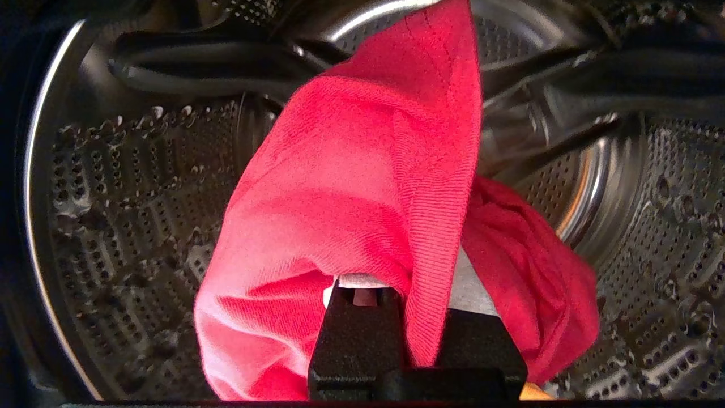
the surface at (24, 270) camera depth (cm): 22.6
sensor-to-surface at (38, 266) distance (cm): 23.4
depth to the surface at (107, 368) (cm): 26.7
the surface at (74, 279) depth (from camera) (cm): 25.4
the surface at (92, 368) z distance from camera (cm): 25.8
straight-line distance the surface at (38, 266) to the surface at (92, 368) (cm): 8.3
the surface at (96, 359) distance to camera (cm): 26.2
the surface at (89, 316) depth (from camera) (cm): 26.4
